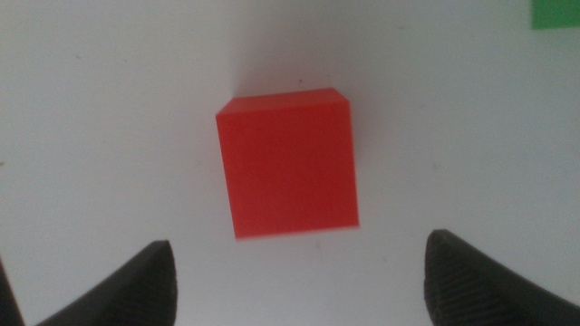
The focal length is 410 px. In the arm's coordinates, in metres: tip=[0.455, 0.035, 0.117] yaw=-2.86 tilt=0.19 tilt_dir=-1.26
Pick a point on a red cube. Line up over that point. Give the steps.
Red cube: pixel (289, 163)
Spot straight below the gripper: (304, 227)
Offset right in the picture ≈ -0.003 m
Offset up in the picture ≈ 0.024 m
Picture right, in the arm's axes = (cos(yaw), sin(yaw)) = (cos(-2.86), sin(-2.86)) = (-0.961, -0.278)
Picture up, in the arm's axes = (-sin(yaw), cos(yaw)) = (0.278, -0.961)
Move = offset right * picture right + offset up * picture up = -0.003 * (-0.961, -0.278) + 0.024 * (0.278, -0.961) = (0.010, -0.022) m
Goal = tip + move = (0.455, 0.035) + (0.010, -0.022) = (0.465, 0.013) m
Distance to move = sqrt(0.010^2 + (-0.022)^2) = 0.024 m
Lined up already (within 0.02 m)? 0.024 >= 0.02, so no
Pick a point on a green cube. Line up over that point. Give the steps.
Green cube: pixel (554, 14)
Spot straight below the gripper: (304, 227)
Offset right in the picture ≈ 0.115 m
Offset up in the picture ≈ 0.076 m
Picture right, in the arm's axes = (cos(yaw), sin(yaw)) = (cos(-2.86), sin(-2.86)) = (-0.961, -0.278)
Picture up, in the arm's axes = (-sin(yaw), cos(yaw)) = (0.278, -0.961)
Move = offset right * picture right + offset up * picture up = 0.115 * (-0.961, -0.278) + 0.076 * (0.278, -0.961) = (-0.089, -0.105) m
Goal = tip + move = (0.455, 0.035) + (-0.089, -0.105) = (0.366, -0.070) m
Distance to move = sqrt((-0.089)^2 + (-0.105)^2) = 0.138 m
Lined up already (within 0.02 m)? 0.138 >= 0.02, so no
